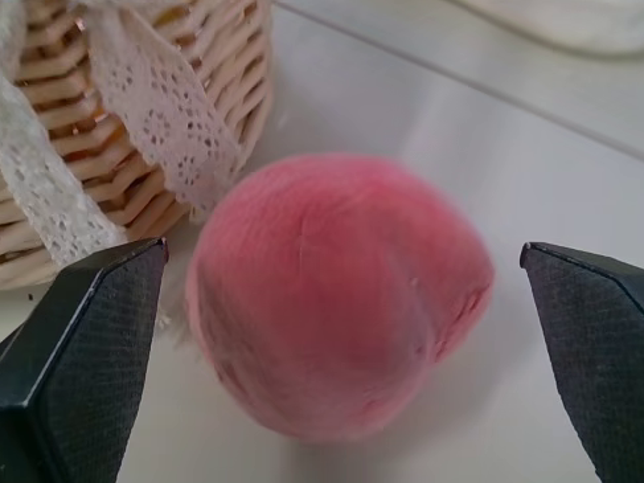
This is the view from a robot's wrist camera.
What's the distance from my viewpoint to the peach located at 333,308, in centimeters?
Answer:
Around 11.1 cm.
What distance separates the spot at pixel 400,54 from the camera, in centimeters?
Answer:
Around 25.1 cm.
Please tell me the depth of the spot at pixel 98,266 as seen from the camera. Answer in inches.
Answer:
Around 3.0 in.
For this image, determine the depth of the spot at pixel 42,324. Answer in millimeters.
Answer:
Around 64 mm.
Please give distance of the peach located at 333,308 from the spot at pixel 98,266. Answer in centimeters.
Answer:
Around 5.1 cm.
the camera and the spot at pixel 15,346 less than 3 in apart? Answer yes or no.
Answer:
Yes.
